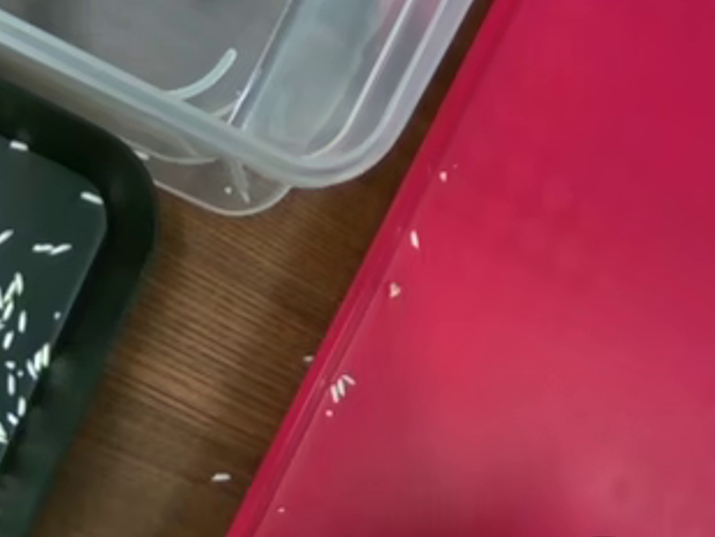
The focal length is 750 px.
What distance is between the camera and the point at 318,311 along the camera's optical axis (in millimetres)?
265

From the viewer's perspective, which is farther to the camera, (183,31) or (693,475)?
(693,475)

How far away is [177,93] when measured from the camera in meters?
0.233

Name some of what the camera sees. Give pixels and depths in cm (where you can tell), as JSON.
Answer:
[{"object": "black tray", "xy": [65, 359], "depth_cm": 22.4}, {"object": "clear tub", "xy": [332, 65]}]

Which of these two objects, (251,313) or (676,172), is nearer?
(251,313)

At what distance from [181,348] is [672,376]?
0.654 feet

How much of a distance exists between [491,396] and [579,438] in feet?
0.146

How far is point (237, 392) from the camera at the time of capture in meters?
0.255

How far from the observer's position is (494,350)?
0.291 meters

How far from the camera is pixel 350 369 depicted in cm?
26.8

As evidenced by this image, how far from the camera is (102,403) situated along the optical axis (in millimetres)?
236

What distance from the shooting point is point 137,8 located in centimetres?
22.6

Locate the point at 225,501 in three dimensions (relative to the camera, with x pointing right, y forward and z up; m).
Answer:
(-0.046, 0.256, -0.082)

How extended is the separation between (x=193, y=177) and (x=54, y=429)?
92 millimetres

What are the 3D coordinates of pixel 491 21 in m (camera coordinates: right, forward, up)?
(0.044, 0.278, 0.085)

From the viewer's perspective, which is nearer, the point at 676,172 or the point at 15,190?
the point at 15,190

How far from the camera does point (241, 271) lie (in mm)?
252

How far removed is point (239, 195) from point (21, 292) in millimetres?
77
